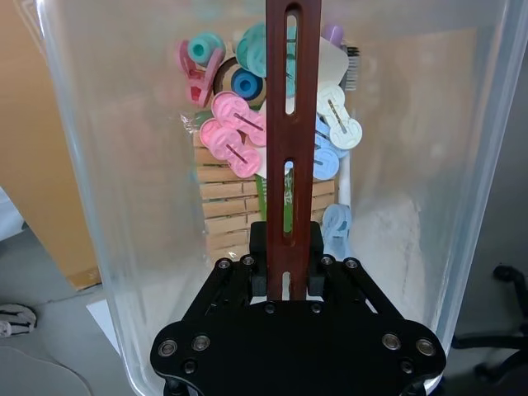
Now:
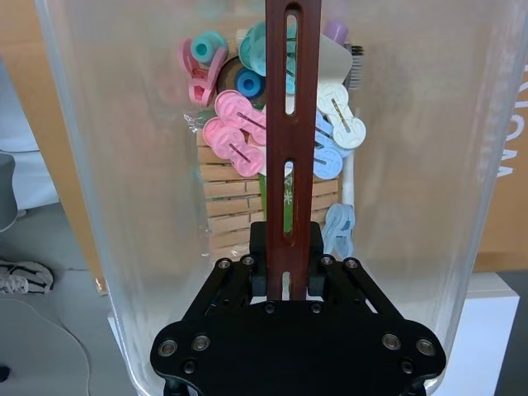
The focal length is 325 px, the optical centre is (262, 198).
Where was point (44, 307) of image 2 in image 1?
[32, 347]
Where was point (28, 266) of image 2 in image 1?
[7, 309]
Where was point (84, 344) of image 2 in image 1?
[81, 374]
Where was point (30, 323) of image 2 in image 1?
[21, 367]
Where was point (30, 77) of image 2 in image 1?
out of view
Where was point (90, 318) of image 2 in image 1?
[82, 347]
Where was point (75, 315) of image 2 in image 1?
[66, 347]
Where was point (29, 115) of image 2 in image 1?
out of view
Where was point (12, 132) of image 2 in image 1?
out of view
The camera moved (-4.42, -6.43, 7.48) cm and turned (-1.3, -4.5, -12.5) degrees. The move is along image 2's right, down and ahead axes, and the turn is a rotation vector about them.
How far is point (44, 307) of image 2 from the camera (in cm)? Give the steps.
Same point in image 1: (32, 347)
Lens distortion: small
With the camera's turn undone = (32, 347) rotated by (1.3, 4.5, 12.5) degrees = (46, 283)
Shift in y = 283 - 307 = -24 px
Pixels from centre = 283 - 198 = 85 px
Depth = (focal length * move down - pixels from centre * move ahead) / shift = (325 * (-6.43) - 85 * 7.48) / (-24) = (-2089.75 - 635.8) / (-24) = -2725.55 / (-24) = 113.6 cm
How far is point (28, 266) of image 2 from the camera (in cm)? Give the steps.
Same point in image 1: (7, 309)
Lens distortion: small
With the camera's turn undone = (7, 309) rotated by (1.3, 4.5, 12.5) degrees = (31, 243)
Shift in y = 243 - 266 = -23 px
Pixels from centre = 243 - 198 = 45 px
Depth = (focal length * move down - pixels from centre * move ahead) / shift = (325 * (-6.43) - 45 * 7.48) / (-23) = (-2089.75 - 336.6) / (-23) = -2426.35 / (-23) = 105.5 cm
